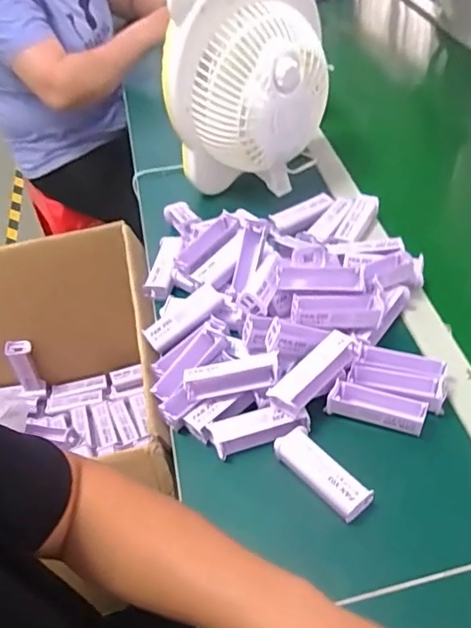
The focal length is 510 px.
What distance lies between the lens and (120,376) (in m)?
0.95

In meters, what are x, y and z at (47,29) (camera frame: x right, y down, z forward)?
(-0.380, -0.557, 1.225)

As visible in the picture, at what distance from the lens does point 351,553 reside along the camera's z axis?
1.379 feet

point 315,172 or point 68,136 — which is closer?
point 315,172

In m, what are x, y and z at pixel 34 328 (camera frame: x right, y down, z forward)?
(-0.340, 0.040, 0.912)

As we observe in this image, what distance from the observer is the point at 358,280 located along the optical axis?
571 millimetres

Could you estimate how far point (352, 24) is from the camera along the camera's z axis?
63.02 inches

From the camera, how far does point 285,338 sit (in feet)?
1.77

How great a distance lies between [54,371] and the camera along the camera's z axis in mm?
970

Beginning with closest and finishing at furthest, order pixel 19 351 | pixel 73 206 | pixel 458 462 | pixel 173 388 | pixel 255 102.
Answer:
1. pixel 458 462
2. pixel 173 388
3. pixel 255 102
4. pixel 19 351
5. pixel 73 206

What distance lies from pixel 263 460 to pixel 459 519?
0.645 ft

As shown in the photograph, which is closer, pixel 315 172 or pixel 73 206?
pixel 315 172

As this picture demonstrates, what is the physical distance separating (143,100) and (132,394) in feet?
2.32

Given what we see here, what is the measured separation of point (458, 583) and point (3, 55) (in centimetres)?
133.2

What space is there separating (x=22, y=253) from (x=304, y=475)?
0.60m

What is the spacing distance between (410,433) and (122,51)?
1055 mm

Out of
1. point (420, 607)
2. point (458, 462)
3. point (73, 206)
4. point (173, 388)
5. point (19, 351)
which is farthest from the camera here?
point (73, 206)

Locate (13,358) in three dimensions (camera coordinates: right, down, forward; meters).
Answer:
(-0.381, 0.091, 0.918)

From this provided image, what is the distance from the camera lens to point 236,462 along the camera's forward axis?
51.1cm

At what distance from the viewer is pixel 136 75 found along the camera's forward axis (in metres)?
1.28

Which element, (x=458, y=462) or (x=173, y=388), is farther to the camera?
(x=173, y=388)

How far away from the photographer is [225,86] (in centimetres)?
73.7

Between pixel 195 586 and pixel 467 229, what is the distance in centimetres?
156.8
